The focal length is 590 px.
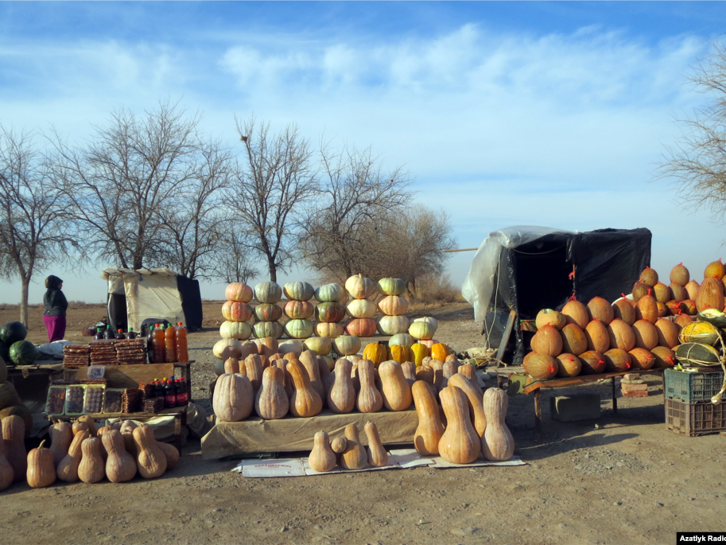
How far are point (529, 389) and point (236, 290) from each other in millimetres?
5649

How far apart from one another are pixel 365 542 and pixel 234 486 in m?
1.66

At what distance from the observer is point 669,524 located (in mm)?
4157

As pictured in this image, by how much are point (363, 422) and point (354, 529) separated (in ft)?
6.06

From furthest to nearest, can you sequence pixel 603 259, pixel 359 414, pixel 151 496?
pixel 603 259, pixel 359 414, pixel 151 496

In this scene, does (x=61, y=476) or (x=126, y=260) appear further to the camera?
(x=126, y=260)

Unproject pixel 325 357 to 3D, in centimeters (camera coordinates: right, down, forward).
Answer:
(-64, 147, 1010)

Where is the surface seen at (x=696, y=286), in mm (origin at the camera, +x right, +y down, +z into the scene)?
(5476, 236, 9614)

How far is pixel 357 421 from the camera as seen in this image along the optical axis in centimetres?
604

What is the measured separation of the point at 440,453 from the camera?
5782mm

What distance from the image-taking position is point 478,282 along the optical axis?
504 inches

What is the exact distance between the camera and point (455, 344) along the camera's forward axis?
50.7 feet

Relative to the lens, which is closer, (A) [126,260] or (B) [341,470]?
(B) [341,470]

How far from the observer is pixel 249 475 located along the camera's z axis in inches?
214

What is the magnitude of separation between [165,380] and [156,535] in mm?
2657

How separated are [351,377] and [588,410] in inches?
130

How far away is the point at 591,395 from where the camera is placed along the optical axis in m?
7.55

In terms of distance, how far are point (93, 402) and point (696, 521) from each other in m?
5.72

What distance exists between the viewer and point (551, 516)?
172 inches

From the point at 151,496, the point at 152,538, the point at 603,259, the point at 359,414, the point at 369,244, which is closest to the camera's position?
the point at 152,538

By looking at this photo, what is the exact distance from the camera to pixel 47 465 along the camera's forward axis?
522cm

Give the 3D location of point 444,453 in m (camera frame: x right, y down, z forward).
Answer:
(0.78, 1.74, 5.65)

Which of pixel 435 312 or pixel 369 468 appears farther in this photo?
pixel 435 312
